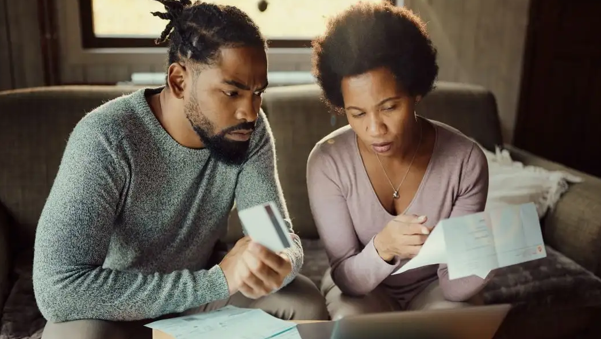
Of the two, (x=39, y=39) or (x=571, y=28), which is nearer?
(x=39, y=39)

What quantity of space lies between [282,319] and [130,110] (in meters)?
0.56

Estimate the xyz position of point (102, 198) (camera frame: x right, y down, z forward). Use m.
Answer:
(-0.40, 0.06, 1.20)

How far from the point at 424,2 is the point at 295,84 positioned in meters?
0.82

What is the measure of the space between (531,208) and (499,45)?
79.5 inches

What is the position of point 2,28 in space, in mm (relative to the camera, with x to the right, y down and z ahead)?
(-1076, -509, 2184)

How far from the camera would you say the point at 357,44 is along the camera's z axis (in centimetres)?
130

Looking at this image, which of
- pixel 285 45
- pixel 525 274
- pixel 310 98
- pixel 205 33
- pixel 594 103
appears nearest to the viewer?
pixel 205 33

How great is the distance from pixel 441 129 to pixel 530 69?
5.58 feet

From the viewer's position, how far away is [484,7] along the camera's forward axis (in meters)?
2.76

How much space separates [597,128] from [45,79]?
107 inches

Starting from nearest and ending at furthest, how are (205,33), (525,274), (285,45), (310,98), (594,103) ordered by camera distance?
1. (205,33)
2. (525,274)
3. (310,98)
4. (285,45)
5. (594,103)

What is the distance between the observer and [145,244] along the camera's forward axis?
1346 mm

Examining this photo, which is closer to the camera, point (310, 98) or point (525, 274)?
point (525, 274)

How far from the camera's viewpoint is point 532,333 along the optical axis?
66.3 inches

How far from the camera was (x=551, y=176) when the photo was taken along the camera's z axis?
1.98 m

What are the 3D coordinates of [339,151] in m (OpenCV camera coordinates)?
(0.09, -0.04, 1.44)

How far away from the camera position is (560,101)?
3.02m

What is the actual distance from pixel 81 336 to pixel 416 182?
81cm

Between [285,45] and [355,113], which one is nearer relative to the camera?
[355,113]

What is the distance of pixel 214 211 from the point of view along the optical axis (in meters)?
1.42

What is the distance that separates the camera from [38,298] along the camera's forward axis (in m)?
1.18

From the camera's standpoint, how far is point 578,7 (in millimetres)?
2894
